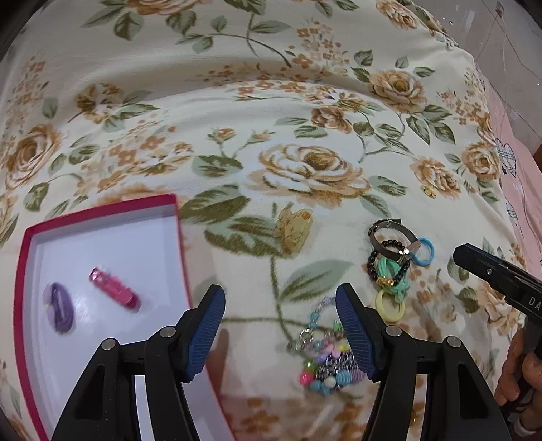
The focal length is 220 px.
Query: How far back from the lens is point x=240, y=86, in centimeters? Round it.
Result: roughly 37 centimeters
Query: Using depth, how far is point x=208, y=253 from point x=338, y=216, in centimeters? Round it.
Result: roughly 15 centimeters
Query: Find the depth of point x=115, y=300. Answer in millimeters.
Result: roughly 154 millimeters
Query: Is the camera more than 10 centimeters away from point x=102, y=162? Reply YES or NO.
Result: YES
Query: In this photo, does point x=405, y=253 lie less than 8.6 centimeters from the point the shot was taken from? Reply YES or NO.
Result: NO
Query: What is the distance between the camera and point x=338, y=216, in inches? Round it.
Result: roughly 10 inches
